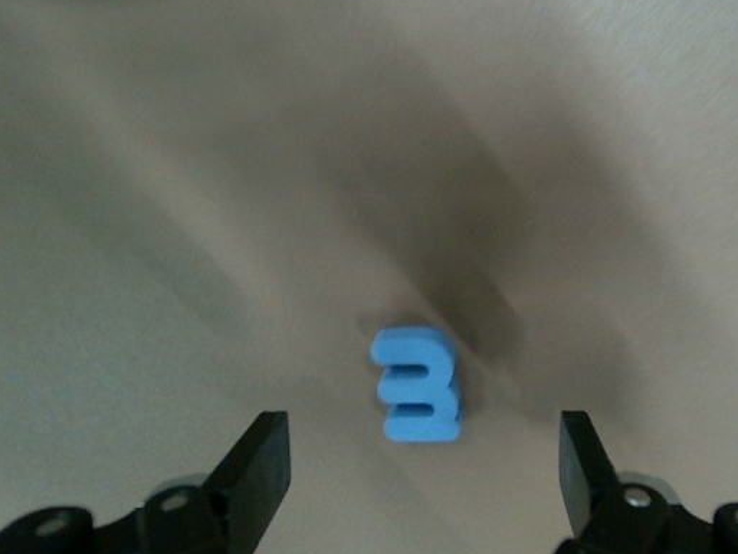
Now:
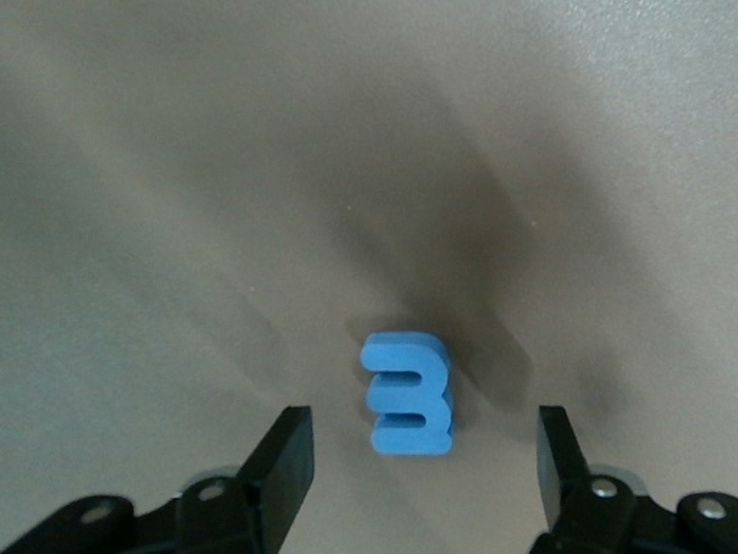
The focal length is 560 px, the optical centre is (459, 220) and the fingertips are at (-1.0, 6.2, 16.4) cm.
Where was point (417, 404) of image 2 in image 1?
[426, 395]
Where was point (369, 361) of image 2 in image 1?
[378, 356]
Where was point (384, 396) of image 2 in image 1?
[394, 388]
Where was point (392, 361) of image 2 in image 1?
[400, 355]
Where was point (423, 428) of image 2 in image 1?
[432, 416]
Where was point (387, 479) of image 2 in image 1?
[400, 465]
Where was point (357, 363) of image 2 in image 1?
[368, 357]
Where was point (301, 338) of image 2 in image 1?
[315, 335]
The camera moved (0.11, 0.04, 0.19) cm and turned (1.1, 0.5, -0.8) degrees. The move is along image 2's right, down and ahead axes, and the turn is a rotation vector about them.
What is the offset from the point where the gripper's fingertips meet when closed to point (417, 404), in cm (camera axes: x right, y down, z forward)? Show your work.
Same point in image 1: (426, 395)
Lens distortion: small
With the camera's turn undone = (426, 395) rotated by (-1.1, -0.5, 0.8) degrees = (418, 406)
Disparity in y = 406 - 404 = 2 px, too small to triangulate
Depth ≈ 15.6 cm
Right of the camera = (x - centre x) · depth / focal length = (417 - 459) · 15.6 / 560 = -1.2 cm
Down from the camera = (y - centre y) · depth / focal length = (404 - 220) · 15.6 / 560 = 5.1 cm
Offset = (right, down, depth) - fingertips = (-1.2, 5.1, 15.6) - (-1.0, 6.2, 16.4) = (-0.2, -1.1, -0.8) cm
Between the fingers? maybe
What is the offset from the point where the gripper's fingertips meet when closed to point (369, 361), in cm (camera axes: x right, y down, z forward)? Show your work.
Same point in image 1: (378, 356)
Lens distortion: small
With the camera's turn undone = (378, 356) rotated by (-1.1, -0.5, 0.8) degrees = (371, 366)
Disparity in y = 366 - 361 = 5 px, too small to triangulate
Depth ≈ 15.3 cm
Right of the camera = (x - centre x) · depth / focal length = (369 - 459) · 15.3 / 560 = -2.5 cm
Down from the camera = (y - centre y) · depth / focal length = (361 - 220) · 15.3 / 560 = 3.9 cm
Offset = (right, down, depth) - fingertips = (-2.5, 3.9, 15.3) - (-1.0, 6.2, 16.4) = (-1.5, -2.3, -1.1) cm
Between the fingers? no
